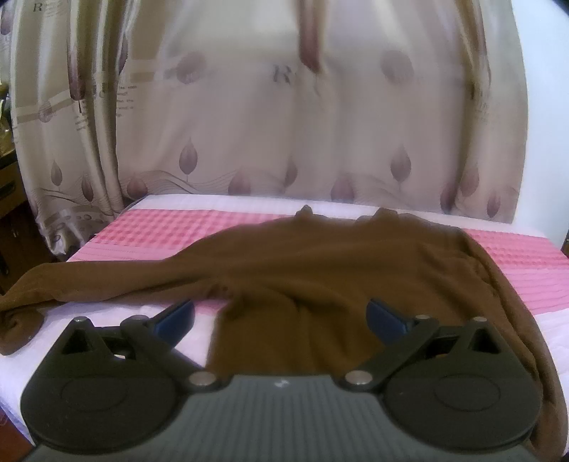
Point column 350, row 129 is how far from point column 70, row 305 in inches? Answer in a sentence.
It comes to 24.5 inches.
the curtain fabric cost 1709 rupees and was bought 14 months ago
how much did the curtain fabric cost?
1709 rupees
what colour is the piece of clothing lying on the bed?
brown
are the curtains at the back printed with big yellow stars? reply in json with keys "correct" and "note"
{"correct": false, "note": "the curtains have leaf or teardrop shaped prints, not yellow stars"}
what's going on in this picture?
a brown garment is spread out on a pink and white checked bed in front of patterned curtains, with dark gripper fingers at the bottom of the view.
